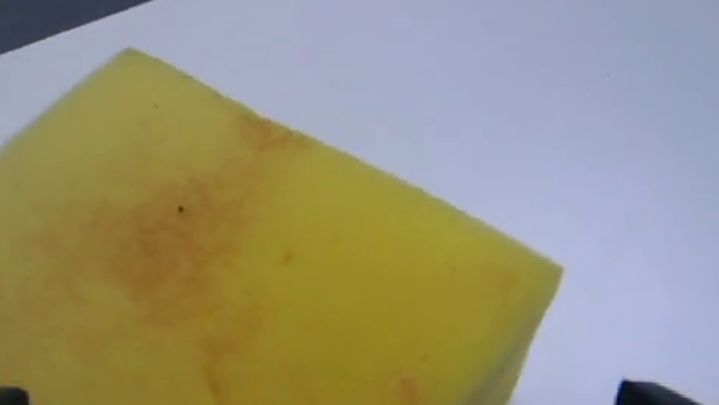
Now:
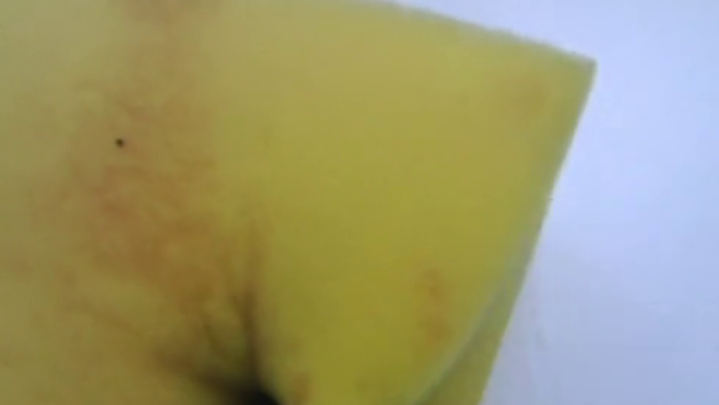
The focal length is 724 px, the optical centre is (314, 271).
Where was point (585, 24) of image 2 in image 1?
[574, 395]
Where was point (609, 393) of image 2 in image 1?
out of view
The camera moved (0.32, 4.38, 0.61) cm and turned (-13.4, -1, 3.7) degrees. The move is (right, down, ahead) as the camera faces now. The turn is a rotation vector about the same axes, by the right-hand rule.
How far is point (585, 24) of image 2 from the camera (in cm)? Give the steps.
Match in image 1: (574, 395)
Lens distortion: small
With the camera's turn undone = (574, 395) rotated by (13.4, 1, -3.7) degrees = (588, 207)
Parallax in y = 207 - 24 = 183 px
Pixels from centre = 207 - 271 = -64 px
Depth = (focal length × move down - pixels from centre × move ahead) / parallax = (724 × 4.38 - (-64) × 0.61) / 183 = (3171.12 - (-39.04)) / 183 = 3210.16 / 183 = 17.5 cm
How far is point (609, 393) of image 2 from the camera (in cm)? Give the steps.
Match in image 1: out of view, so can't triangulate
Depth ≈ 14.8 cm
